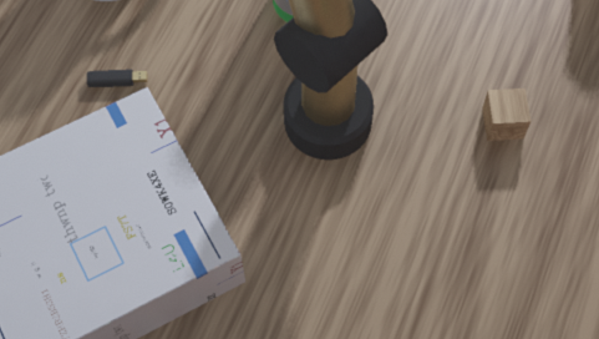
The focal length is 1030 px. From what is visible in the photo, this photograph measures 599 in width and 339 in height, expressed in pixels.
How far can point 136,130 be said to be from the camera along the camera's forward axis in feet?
2.600

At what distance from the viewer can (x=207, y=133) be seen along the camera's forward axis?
86.0cm

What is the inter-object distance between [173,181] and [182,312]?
3.97 inches

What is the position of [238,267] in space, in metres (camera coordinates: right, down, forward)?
(-0.045, 0.073, 0.768)

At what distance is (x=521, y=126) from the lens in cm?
83.4

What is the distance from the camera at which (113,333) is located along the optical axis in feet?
2.463

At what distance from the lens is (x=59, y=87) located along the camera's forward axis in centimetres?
88.0

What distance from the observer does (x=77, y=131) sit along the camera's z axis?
793 millimetres

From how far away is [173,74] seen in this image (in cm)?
88.4

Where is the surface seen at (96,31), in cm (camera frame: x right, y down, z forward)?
(-17.8, -12.1, 90.3)

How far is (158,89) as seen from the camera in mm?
878

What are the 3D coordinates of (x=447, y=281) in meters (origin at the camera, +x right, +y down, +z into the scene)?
(0.116, 0.087, 0.803)

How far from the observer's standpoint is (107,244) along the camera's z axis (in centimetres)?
75.3
